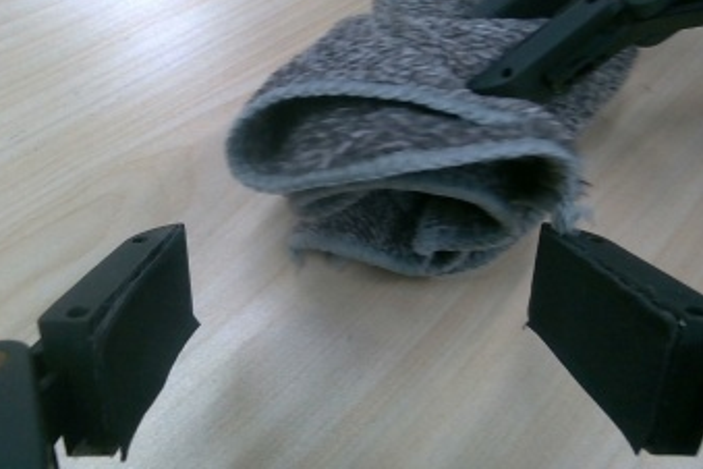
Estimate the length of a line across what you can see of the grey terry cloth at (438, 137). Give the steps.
Real size ≈ 7.6 cm
Edges: (268, 79), (582, 187)
Apparent size = √((582 - 268)² + (187 - 79)²) = 332 px
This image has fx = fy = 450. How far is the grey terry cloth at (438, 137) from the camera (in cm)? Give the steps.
Distance from the camera = focal length × real size / apparent size = 450 × 7.6 / 332 = 10.3 cm
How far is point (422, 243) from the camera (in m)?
0.132
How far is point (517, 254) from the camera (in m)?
0.159
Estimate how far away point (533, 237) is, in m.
0.162
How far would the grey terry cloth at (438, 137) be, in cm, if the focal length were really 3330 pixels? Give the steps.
Distance from the camera = focal length × real size / apparent size = 3330 × 7.6 / 332 = 76.2 cm
